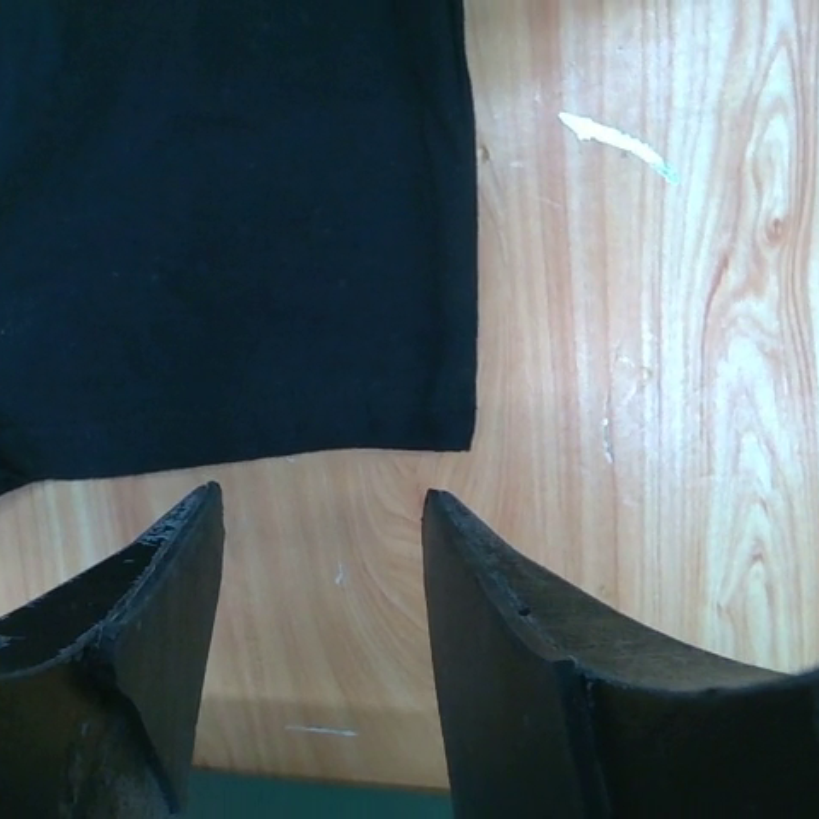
Left or right: which way must the jaws travel to line up with the black cloth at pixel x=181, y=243?
Answer: left
How much distance separates the camera from the black cloth?
Answer: 0.212m
